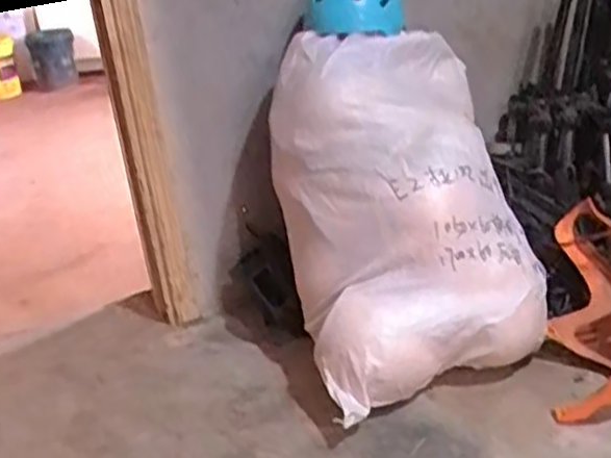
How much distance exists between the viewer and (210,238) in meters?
2.201

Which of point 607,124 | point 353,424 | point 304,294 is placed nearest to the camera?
point 353,424

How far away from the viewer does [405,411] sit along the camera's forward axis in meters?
1.526

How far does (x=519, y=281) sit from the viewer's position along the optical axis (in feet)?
4.971

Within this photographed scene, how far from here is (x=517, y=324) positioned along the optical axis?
1538 millimetres

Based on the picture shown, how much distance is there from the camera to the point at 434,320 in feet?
5.016

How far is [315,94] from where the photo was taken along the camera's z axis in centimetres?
160.3

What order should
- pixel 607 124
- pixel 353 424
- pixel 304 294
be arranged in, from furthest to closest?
pixel 607 124 → pixel 304 294 → pixel 353 424

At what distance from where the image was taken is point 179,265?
2.224 metres

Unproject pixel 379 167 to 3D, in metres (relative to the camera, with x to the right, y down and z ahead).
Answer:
(0.150, -0.125, 1.585)

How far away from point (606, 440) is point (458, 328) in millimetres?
329

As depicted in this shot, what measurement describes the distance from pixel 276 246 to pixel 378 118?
626mm

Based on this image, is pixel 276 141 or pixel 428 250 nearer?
pixel 428 250

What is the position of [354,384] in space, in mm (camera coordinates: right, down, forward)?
(92, 293, 1477)

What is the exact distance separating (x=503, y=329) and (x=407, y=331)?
188 mm

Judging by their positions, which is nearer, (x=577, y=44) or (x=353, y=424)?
(x=353, y=424)

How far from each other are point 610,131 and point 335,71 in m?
0.733

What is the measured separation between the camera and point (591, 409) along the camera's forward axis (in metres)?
1.438

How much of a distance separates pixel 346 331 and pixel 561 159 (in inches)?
34.23

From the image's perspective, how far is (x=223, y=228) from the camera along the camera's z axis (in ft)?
7.173

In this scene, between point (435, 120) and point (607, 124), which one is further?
point (607, 124)

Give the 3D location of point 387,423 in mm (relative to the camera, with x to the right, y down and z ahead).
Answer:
(158, 374, 1508)

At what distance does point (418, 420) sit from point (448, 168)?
49.1 centimetres
